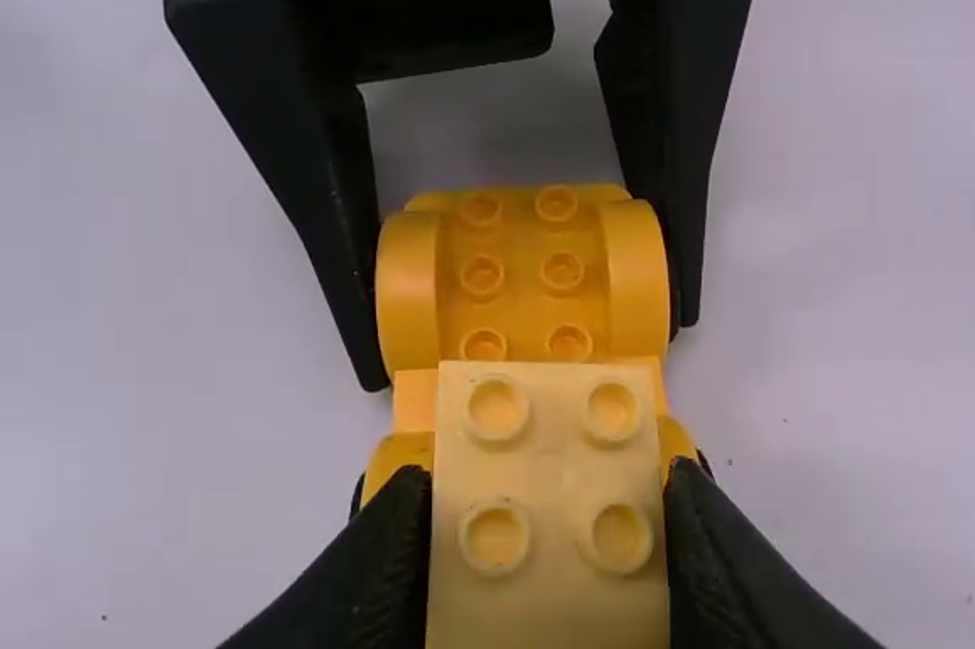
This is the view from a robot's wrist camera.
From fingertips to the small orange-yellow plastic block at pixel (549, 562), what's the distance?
The fingertips are 15 mm from the small orange-yellow plastic block at pixel (549, 562).
